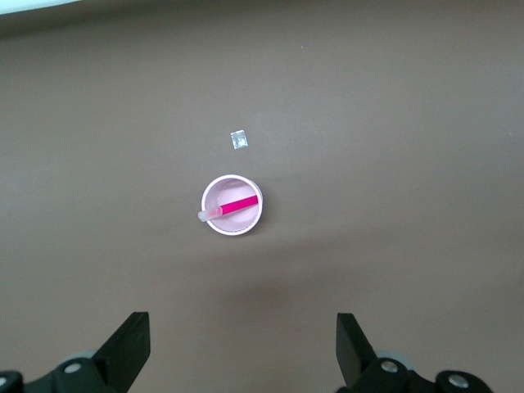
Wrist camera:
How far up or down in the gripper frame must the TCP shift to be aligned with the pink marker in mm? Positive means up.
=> 15
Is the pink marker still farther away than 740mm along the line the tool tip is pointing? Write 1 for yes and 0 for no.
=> 0
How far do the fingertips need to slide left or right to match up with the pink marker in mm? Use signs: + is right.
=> -56
